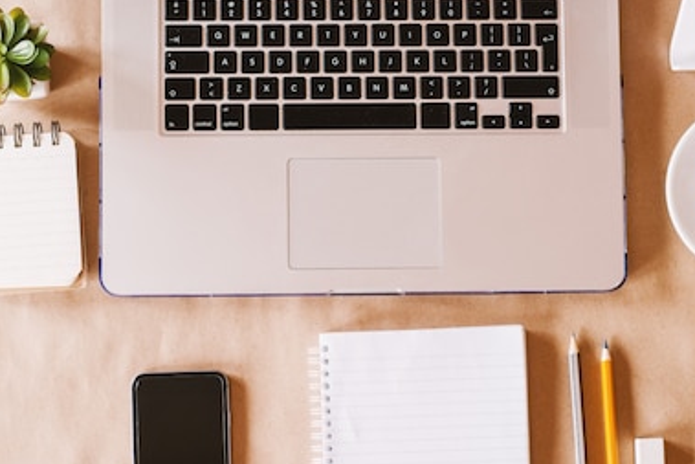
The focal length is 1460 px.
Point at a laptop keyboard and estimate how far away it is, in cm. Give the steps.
Position in the image: (362, 55)
Opposite edges: (164, 55), (560, 55)
Apparent size = 560 - 164 = 396 px
True size: about 27.9 cm
Depth = focal length * true size / apparent size = 1460 * 27.9 / 396 = 102.9 cm
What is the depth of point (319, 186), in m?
1.024
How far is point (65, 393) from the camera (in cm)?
104.8
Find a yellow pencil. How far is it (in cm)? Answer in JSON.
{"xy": [613, 463], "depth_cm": 103.1}
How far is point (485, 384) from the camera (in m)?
1.038
